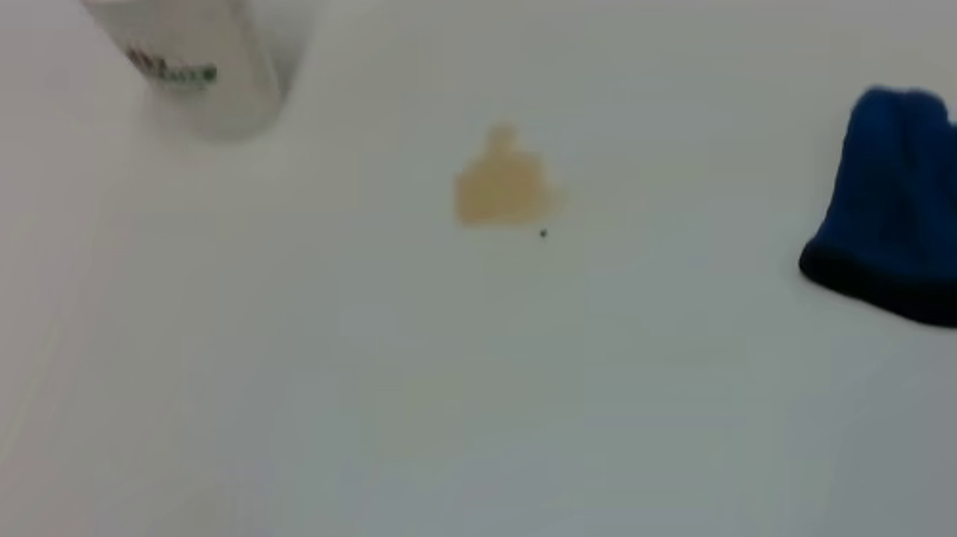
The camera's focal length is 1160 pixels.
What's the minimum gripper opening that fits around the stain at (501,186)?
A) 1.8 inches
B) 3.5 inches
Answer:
A)
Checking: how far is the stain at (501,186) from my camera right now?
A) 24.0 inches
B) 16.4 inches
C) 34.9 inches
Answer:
A)
